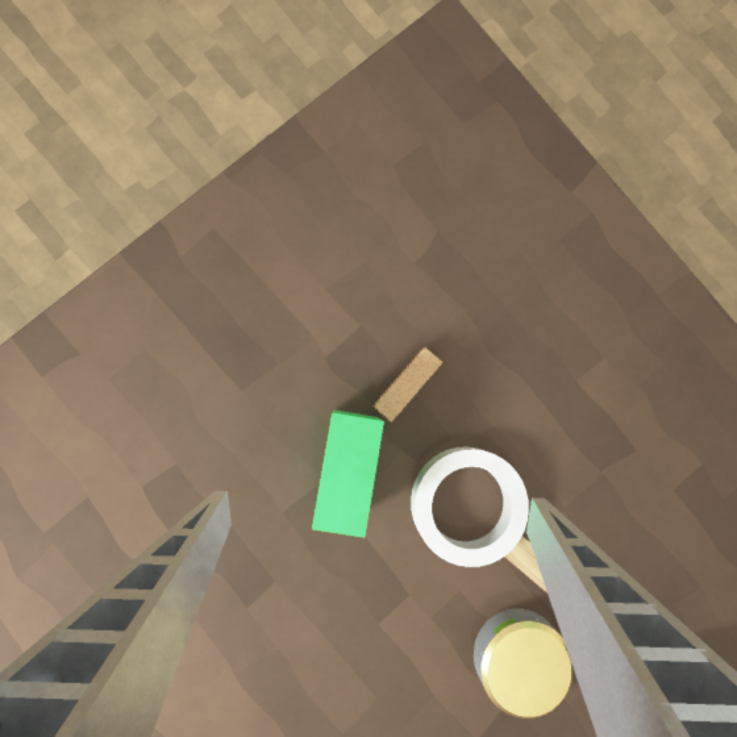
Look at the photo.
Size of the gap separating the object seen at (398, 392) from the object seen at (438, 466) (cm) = 5.5 cm
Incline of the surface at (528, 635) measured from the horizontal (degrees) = 1 deg
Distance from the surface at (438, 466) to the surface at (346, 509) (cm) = 10.5 cm
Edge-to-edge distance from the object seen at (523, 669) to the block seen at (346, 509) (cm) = 15.8 cm
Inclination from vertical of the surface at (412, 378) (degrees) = 90 deg
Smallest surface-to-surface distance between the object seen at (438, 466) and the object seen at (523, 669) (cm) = 5.4 cm
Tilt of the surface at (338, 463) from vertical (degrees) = 90 deg
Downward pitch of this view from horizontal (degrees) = 85 deg
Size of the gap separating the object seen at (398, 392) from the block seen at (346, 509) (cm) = 0.5 cm
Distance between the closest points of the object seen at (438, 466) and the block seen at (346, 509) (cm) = 4.6 cm
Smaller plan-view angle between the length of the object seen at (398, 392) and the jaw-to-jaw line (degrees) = 50 deg
